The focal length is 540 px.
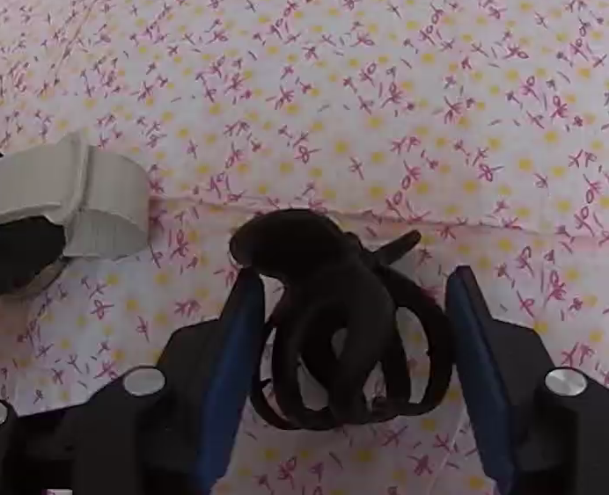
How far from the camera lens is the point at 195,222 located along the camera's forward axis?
168 mm

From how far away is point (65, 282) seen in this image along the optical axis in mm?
171

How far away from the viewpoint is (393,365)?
11.7cm

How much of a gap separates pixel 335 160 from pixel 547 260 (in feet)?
0.231

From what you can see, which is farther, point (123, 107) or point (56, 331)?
point (123, 107)

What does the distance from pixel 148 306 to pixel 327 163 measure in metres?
0.071

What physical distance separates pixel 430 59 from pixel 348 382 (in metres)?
0.116

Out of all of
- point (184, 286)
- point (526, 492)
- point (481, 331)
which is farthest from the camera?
point (184, 286)

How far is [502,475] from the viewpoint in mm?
72

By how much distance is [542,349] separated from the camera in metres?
0.087

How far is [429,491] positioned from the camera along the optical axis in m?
0.126

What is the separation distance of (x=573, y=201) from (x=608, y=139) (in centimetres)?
2.6

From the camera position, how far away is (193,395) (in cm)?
8.2

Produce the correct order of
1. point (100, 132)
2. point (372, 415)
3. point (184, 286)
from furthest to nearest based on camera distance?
point (100, 132) → point (184, 286) → point (372, 415)

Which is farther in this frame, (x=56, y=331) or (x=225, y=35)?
(x=225, y=35)

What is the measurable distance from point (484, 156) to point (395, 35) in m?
0.057

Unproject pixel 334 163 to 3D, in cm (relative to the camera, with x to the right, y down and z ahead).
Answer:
(0.9, -2.6, 16.5)

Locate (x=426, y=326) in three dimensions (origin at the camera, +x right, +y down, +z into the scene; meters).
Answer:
(0.027, 0.018, 0.119)

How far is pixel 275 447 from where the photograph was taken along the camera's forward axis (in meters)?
0.140

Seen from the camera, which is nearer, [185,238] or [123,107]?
[185,238]

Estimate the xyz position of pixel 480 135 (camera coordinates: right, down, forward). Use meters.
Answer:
(0.054, -0.033, 0.158)

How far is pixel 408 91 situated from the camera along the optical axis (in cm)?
16.8

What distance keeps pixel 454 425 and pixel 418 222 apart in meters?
0.058
